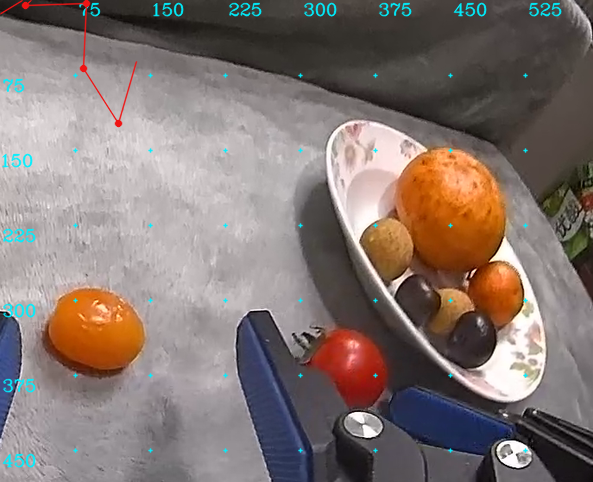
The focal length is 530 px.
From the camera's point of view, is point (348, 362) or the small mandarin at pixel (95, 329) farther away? Point (348, 362)
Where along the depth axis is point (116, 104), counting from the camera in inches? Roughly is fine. 9 inches
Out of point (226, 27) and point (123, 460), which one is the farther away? Point (226, 27)
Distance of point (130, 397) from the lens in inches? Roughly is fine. 6 inches
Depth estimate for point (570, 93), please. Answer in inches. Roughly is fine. 24 inches
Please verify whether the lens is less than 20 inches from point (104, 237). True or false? True
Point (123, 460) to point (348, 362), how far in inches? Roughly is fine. 3 inches
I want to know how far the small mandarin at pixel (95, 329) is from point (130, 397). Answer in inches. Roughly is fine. 1 inch
